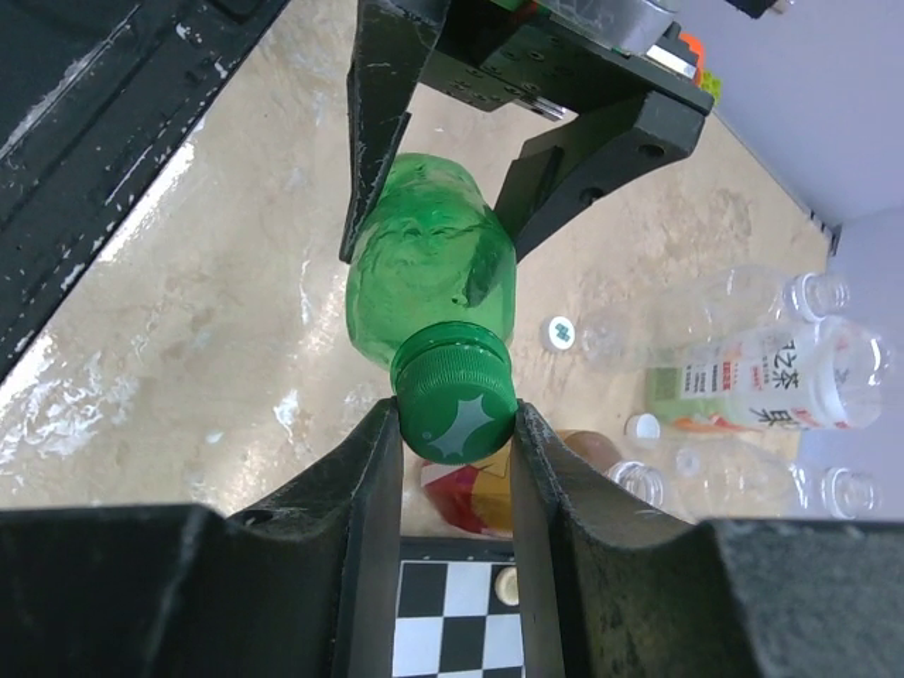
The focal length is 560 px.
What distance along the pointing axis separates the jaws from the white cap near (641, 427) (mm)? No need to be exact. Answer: approximately 190 mm
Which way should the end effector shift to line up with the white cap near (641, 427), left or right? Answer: right
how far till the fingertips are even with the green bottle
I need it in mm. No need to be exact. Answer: approximately 38 mm
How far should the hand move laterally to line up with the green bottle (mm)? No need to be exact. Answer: 8 mm to the left
